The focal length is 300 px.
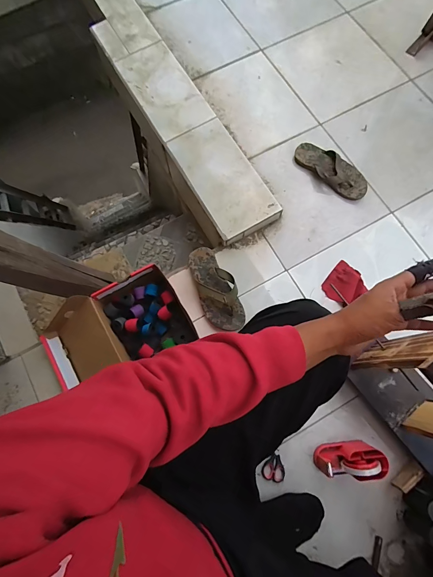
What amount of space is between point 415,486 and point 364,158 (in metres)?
0.98

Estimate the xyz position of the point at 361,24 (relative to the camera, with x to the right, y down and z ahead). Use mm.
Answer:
(573, -1045, 1179)

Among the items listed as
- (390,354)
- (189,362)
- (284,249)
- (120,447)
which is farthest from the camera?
(284,249)

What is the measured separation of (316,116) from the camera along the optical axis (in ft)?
3.53

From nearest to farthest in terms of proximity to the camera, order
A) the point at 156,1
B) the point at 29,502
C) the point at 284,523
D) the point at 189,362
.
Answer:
the point at 29,502
the point at 189,362
the point at 284,523
the point at 156,1

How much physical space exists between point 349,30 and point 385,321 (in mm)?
1363

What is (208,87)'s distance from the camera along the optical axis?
1.11 meters

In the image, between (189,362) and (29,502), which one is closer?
(29,502)

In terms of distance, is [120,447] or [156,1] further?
[156,1]

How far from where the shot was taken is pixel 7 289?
3.217 feet

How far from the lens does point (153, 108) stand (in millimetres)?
1018

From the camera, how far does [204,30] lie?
1.19m

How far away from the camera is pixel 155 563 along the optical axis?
26.6 cm

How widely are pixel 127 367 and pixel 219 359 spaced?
0.11 meters

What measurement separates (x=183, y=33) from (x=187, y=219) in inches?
29.59

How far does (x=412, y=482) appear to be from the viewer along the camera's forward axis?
0.72 meters

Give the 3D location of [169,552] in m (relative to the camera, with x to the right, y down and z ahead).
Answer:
(-0.046, 0.256, 0.290)

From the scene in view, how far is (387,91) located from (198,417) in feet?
4.36

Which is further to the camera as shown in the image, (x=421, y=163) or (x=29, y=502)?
(x=421, y=163)

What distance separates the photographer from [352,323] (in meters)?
0.39

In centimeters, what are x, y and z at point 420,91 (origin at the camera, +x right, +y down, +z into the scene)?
(74.9, -72.4, 109.6)

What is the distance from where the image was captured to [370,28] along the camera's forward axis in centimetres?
116.5

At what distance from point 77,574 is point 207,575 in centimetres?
19.6
